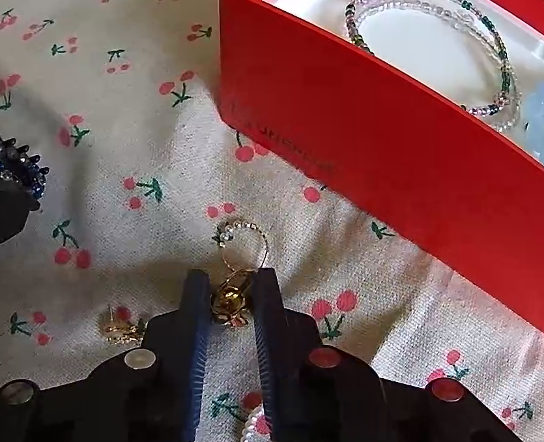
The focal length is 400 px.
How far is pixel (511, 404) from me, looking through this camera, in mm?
109 millimeters.
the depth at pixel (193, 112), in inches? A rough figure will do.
5 inches.
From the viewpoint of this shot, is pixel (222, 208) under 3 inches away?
No.
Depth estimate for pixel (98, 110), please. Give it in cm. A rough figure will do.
13 centimeters.
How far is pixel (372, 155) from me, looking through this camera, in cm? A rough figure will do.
11 centimeters.
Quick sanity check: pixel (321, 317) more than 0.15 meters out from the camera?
No.
